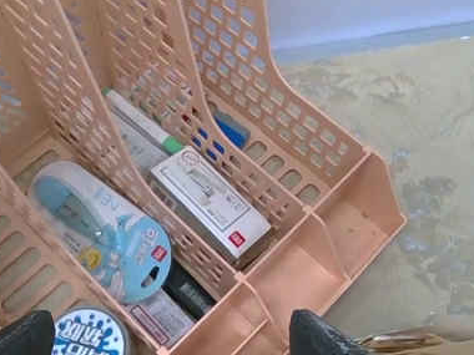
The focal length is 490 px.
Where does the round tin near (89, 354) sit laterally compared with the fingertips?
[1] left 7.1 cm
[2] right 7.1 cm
[1]
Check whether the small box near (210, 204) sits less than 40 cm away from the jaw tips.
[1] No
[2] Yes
[2]
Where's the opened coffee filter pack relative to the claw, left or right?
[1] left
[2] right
[2]
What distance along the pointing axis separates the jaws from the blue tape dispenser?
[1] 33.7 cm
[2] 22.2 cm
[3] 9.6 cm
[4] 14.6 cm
[2]
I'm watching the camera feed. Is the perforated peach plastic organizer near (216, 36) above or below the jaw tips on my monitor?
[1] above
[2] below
[1]
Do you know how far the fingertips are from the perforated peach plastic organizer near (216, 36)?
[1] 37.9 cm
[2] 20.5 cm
[1]
